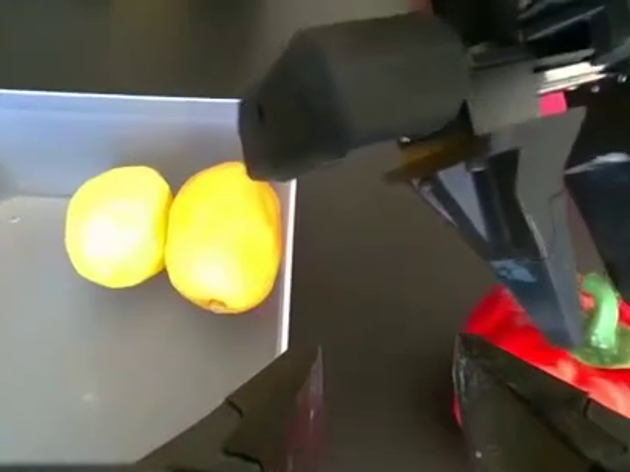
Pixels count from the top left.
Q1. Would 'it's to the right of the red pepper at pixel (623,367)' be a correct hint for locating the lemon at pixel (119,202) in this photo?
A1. No

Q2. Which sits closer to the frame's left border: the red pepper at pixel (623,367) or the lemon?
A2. The lemon

